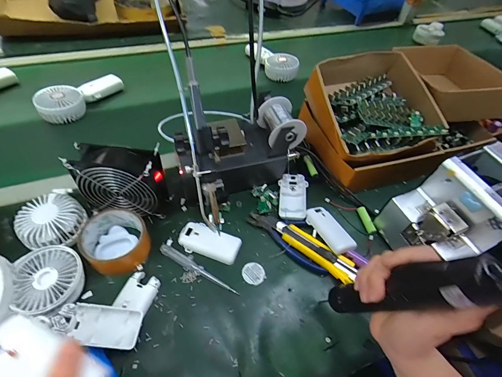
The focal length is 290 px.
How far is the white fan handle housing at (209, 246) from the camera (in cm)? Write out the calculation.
Opposite edges: (180, 231), (237, 254)
True span parallel to the image plane: about 9.5 cm
Span in the image = sqrt((237 - 180)^2 + (254 - 231)^2) = 61 px
Distance from the camera = focal length * true span / span in the image = 290 * 9.5 / 61 = 45.2 cm
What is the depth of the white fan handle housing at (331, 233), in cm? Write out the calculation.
Opposite edges: (310, 208), (348, 251)
True span parallel to the image plane: about 9.4 cm
Span in the image = sqrt((348 - 310)^2 + (251 - 208)^2) = 57 px
Distance from the camera = focal length * true span / span in the image = 290 * 9.4 / 57 = 47.8 cm
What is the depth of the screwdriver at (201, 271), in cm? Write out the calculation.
Opposite edges: (161, 244), (237, 294)
True span parallel to the image plane: about 13.3 cm
Span in the image = sqrt((237 - 161)^2 + (294 - 244)^2) = 91 px
Distance from the camera = focal length * true span / span in the image = 290 * 13.3 / 91 = 42.4 cm
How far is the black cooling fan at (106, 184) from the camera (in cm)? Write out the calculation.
Opposite edges: (58, 159), (161, 159)
True span parallel to the image plane: about 15.7 cm
Span in the image = 161 - 58 = 103 px
Distance from the camera = focal length * true span / span in the image = 290 * 15.7 / 103 = 44.2 cm
